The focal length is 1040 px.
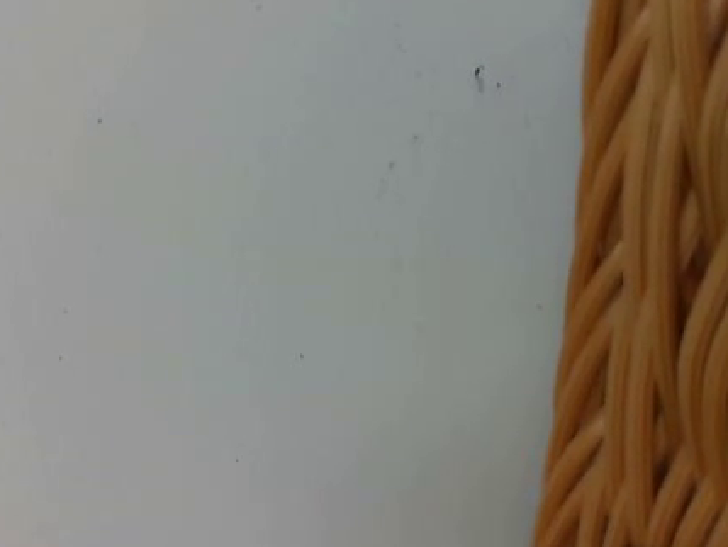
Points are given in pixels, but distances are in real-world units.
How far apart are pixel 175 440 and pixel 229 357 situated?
0.021m

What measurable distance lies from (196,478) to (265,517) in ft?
0.067

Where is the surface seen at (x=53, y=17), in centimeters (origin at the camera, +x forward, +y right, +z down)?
(19.4, -5.7, -4.7)

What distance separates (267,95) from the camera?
217 millimetres

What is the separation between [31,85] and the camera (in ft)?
0.637

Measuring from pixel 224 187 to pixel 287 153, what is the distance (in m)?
0.015

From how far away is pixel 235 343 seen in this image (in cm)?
22.2

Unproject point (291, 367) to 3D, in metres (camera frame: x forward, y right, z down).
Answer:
(0.229, -0.016, 0.021)

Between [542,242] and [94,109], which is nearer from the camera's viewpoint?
[94,109]

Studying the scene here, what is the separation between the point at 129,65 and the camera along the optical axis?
7.97 inches

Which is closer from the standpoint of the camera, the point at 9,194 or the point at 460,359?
the point at 9,194

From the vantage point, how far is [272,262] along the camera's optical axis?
0.223 metres

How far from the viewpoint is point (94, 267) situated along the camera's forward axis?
0.204 m

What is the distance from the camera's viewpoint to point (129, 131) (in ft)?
0.670

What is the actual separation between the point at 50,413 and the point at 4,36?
0.071 meters

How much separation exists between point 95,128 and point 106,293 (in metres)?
0.032

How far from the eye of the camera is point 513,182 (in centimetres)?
24.6

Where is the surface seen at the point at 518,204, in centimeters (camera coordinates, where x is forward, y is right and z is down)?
(24.8, 3.6, -1.6)

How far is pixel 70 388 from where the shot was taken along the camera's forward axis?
0.673 feet
